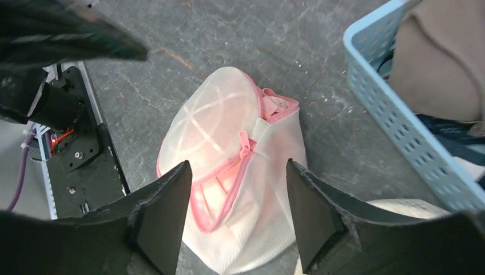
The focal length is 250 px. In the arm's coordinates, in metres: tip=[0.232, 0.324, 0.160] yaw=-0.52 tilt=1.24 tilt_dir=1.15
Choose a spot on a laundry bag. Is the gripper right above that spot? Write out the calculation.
Laundry bag: at (234, 133)
Where the gripper would land: (265, 186)
Gap right in the image ≈ -0.029 m
Gap up in the image ≈ 0.054 m
Image right, in the arm's axes = (cos(yaw), sin(yaw)) = (cos(-0.52), sin(-0.52)) = (0.868, -0.497)
Image up, in the arm's axes = (-sin(yaw), cos(yaw)) = (0.497, 0.868)
Move = gap right × image right + gap up × image up = -0.029 × (0.868, -0.497) + 0.054 × (0.497, 0.868) = (0.002, 0.061) m
Target = tip + move = (0.232, 0.324) + (0.002, 0.061) = (0.234, 0.385) m
Length of the move = √(0.002² + 0.061²) = 0.061 m
Lined up (within 0.02 m)? 0.061 ≥ 0.02, so no
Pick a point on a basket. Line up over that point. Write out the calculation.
Basket: at (369, 35)
Where the gripper would land: (265, 186)
Gap right in the image ≈ 0.110 m
Gap up in the image ≈ 0.141 m
Image right, in the arm's axes = (cos(yaw), sin(yaw)) = (cos(-0.52), sin(-0.52)) = (0.868, -0.497)
Image up, in the arm's axes = (-sin(yaw), cos(yaw)) = (0.497, 0.868)
Move = gap right × image right + gap up × image up = 0.110 × (0.868, -0.497) + 0.141 × (0.497, 0.868) = (0.166, 0.068) m
Target = tip + move = (0.232, 0.324) + (0.166, 0.068) = (0.398, 0.392) m
Length of the move = √(0.166² + 0.068²) = 0.179 m
Lined up already (within 0.02 m)? 0.179 ≥ 0.02, so no
